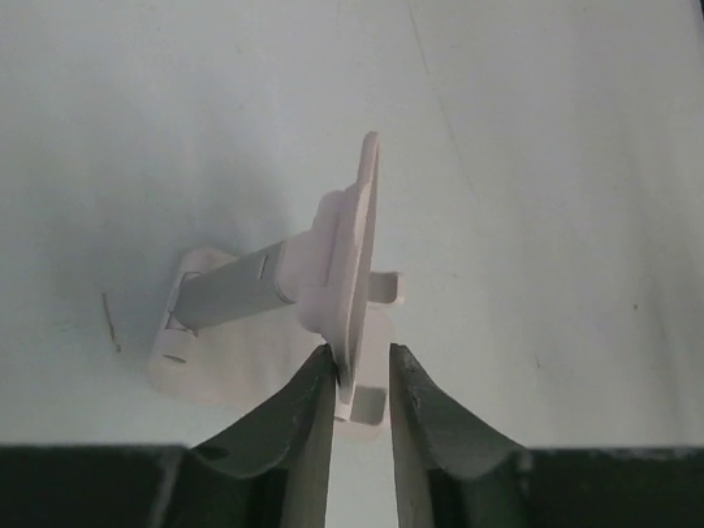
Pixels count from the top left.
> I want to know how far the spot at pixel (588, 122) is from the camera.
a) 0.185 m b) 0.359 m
b) 0.359 m
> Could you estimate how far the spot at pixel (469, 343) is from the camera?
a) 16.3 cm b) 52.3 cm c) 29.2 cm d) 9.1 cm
c) 29.2 cm
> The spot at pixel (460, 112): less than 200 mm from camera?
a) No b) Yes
a) No
